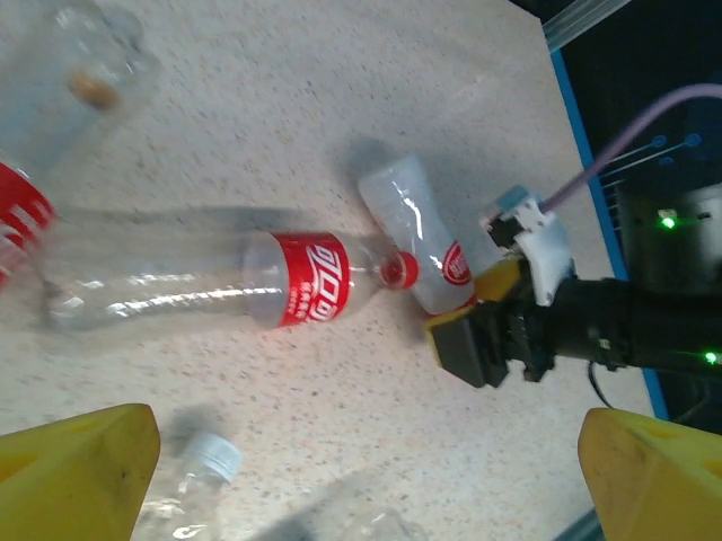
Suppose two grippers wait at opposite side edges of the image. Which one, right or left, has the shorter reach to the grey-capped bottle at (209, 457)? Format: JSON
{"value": "left"}

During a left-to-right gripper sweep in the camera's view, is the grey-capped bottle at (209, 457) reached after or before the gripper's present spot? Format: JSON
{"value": "before"}

